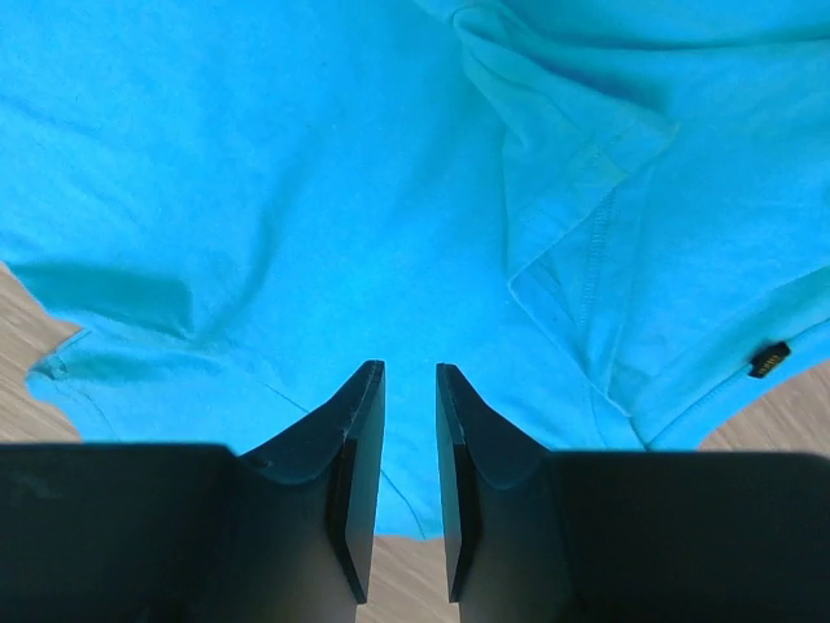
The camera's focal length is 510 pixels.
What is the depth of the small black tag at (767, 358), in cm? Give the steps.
True span ~ 2.0 cm
Edges: (750, 375), (784, 344)
Span in pixels = sqrt((784 - 750)**2 + (375 - 344)**2) = 46 px
Distance from the camera = focal length * true span / span in pixels = 510 * 2.0 / 46 = 22.2 cm
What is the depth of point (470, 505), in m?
0.06
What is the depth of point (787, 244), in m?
0.20
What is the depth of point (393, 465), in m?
0.28
